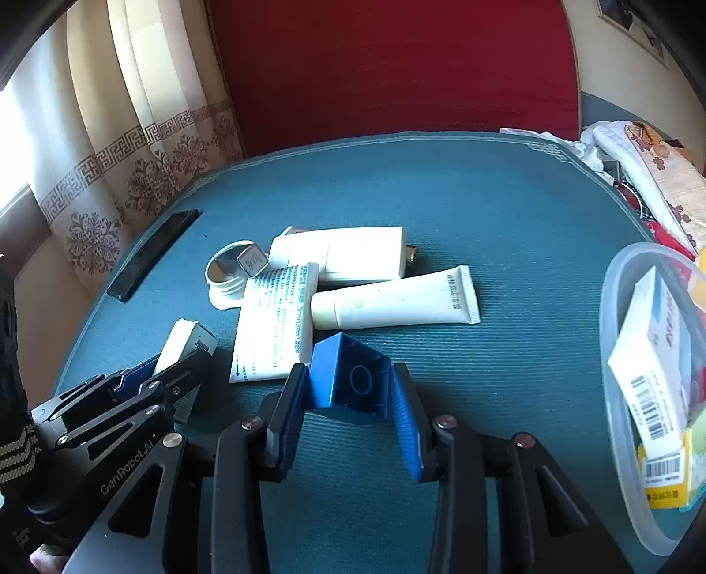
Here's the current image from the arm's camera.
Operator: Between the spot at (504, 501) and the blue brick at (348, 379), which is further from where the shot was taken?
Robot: The farther one is the blue brick at (348, 379).
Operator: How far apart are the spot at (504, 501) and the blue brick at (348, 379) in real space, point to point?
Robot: It's about 7.3 cm.
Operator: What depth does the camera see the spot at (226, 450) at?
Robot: It's about 6.2 cm away.
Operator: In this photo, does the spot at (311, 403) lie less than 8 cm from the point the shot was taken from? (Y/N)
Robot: N
